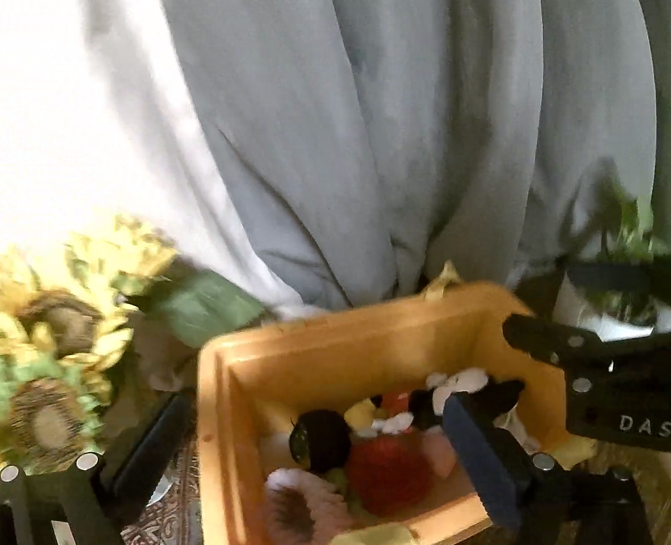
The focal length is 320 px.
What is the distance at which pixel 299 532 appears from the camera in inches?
6.97

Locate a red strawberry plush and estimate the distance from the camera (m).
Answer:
(389,469), 0.230 m

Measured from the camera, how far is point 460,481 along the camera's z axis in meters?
0.25

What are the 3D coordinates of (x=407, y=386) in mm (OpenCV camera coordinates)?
(79, 122, 329)

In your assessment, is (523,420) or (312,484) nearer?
(312,484)

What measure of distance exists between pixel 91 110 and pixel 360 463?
0.37 meters

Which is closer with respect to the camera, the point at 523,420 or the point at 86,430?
the point at 86,430

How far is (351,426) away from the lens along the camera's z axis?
0.862 feet

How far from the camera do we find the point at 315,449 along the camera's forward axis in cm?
24.2

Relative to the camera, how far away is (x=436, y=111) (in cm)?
27.2

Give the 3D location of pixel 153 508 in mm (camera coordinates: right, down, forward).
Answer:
(-186, 239, 224)

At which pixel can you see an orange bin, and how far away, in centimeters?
(235, 471), 16.4 centimeters

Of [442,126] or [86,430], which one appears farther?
[442,126]

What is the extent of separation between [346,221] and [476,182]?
13.0cm

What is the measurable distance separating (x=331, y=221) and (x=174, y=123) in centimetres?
18.7

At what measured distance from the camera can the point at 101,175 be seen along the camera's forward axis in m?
0.22

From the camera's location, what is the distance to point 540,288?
43.7 centimetres

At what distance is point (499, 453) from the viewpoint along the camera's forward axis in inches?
2.65

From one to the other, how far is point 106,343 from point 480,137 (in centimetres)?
32.2
